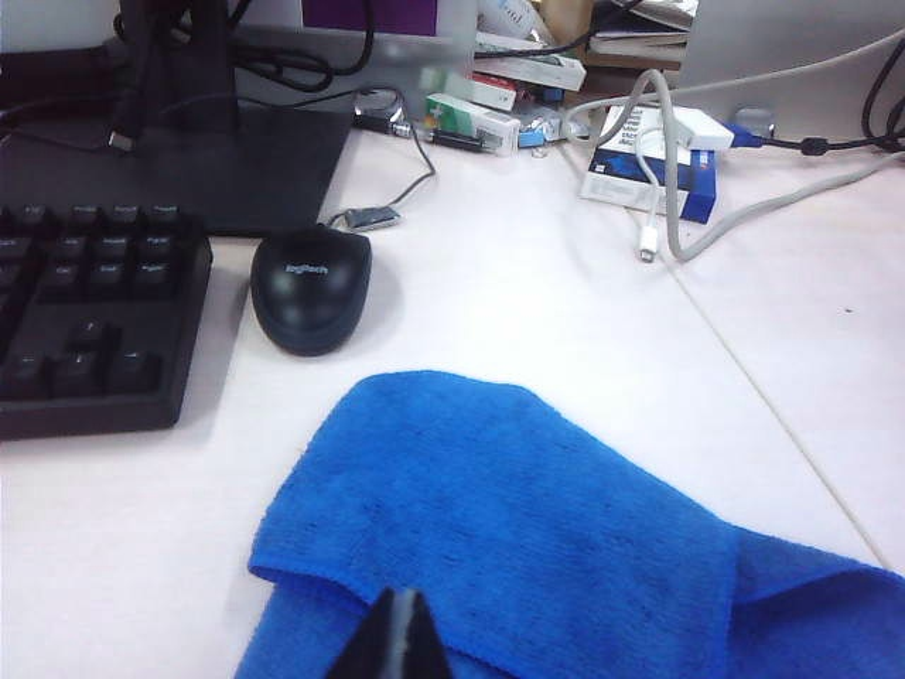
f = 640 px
Q: State whether the keyboard located at <102, 286> lies to the right or left of the black mouse located at <308, 272> as seen in the image.
A: left
Q: is the black mouse located at <308, 272> less than 87 millimeters across
A: Yes.
